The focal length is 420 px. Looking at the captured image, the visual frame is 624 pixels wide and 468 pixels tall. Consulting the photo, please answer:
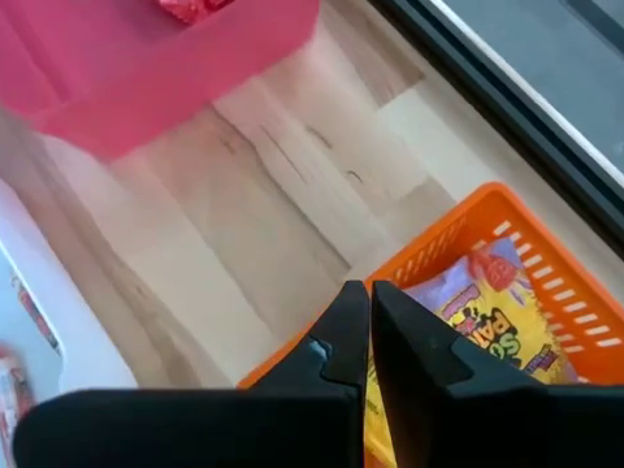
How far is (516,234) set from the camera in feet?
0.642

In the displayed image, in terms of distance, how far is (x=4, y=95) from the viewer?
21.1cm

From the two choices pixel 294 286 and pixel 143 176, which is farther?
pixel 143 176

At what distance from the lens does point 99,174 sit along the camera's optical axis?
262 mm

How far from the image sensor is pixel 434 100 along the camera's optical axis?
0.877ft

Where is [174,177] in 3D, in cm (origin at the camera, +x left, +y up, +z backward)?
(8.2, 3.4, -26.0)

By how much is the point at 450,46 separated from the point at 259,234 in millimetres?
165

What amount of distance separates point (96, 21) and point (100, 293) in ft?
0.615

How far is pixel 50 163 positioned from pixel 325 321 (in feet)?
0.833

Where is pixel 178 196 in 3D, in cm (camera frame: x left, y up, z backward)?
(7.9, 2.2, -25.6)

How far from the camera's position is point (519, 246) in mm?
198

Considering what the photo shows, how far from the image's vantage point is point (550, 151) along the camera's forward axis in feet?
0.766

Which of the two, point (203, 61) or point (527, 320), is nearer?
point (527, 320)

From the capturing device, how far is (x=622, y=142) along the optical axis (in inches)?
45.60

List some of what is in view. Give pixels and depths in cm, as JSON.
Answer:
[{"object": "orange bin", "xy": [599, 312], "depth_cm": 17.9}]

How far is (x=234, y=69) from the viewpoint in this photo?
0.258 meters

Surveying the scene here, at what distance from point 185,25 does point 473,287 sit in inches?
9.88

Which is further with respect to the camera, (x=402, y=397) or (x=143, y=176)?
(x=143, y=176)
